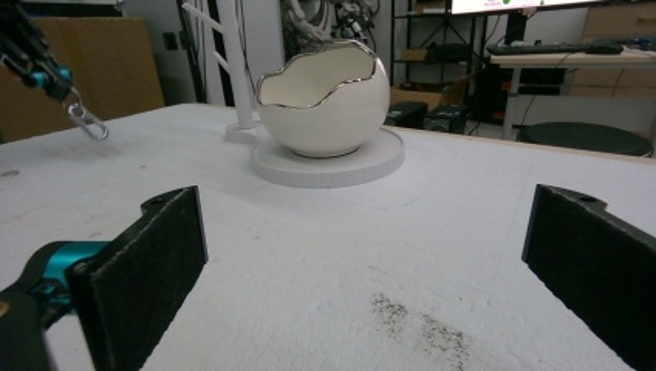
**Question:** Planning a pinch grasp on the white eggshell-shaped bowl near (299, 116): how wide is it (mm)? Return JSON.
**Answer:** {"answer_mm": 120}

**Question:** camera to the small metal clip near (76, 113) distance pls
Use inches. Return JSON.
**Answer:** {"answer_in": 16.7}

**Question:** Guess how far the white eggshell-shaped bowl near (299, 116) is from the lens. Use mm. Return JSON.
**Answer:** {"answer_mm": 288}

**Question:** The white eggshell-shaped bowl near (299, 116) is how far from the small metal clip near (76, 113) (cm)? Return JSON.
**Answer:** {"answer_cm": 32.7}

